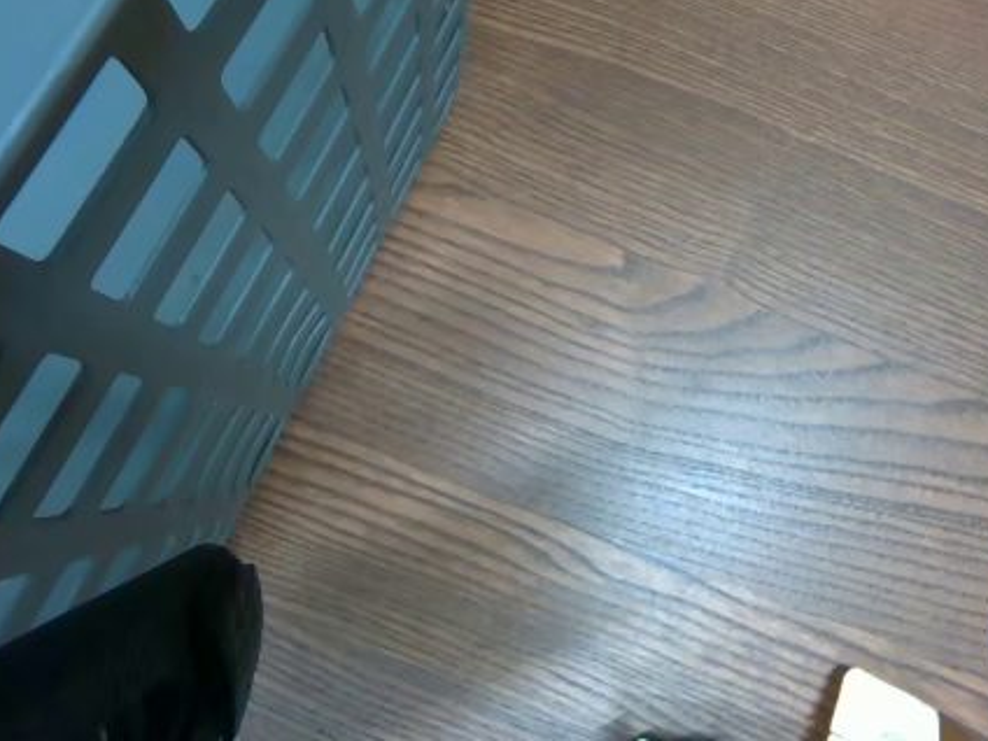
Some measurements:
Taken left-right from the claw, the grey basket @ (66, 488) is located 0.099 meters to the left.
In camera coordinates, the grey basket has a depth of 0.138 meters.
